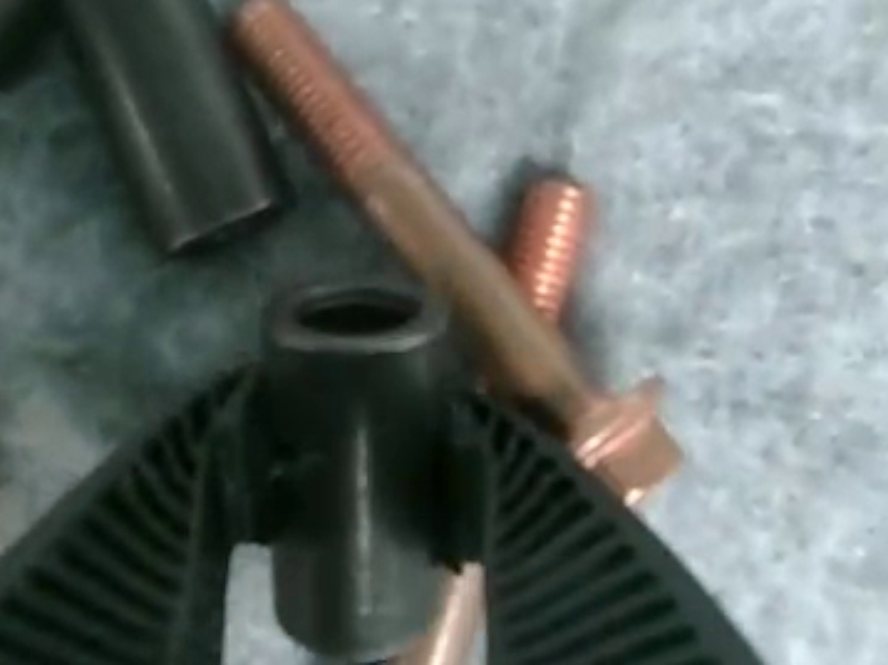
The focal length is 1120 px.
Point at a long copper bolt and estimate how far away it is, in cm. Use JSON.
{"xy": [621, 440], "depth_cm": 11.9}
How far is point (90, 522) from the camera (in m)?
0.10
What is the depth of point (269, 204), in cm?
12.8
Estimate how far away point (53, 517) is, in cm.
9.7
